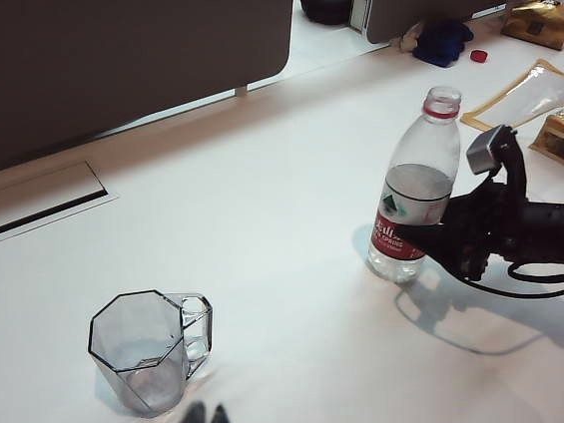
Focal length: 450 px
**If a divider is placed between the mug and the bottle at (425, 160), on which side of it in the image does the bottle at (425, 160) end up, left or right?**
right

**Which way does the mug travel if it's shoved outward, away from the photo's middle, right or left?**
left

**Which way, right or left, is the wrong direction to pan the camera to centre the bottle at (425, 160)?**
left

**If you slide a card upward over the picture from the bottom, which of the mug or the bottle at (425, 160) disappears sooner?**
the mug

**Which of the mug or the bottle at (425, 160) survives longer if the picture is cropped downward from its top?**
the mug

